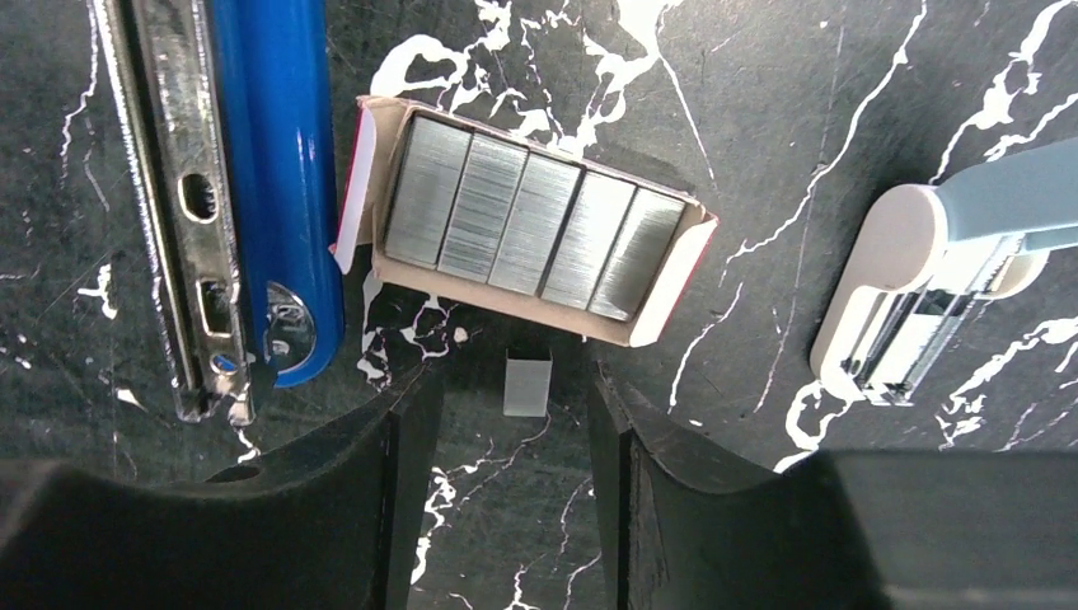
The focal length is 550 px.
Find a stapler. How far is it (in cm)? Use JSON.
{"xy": [956, 242], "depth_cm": 11.5}
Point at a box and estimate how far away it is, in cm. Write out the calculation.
Pixel: (387, 113)
Opposite edges: (348, 178), (692, 270)
Apparent span = √((692 - 348)² + (270 - 178)²) = 356 px
True span ≈ 7.8 cm
Depth = focal length · true span / apparent span = 550 · 7.8 / 356 = 12.1 cm
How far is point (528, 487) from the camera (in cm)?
18.5
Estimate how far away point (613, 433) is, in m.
0.102
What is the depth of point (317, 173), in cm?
12.2
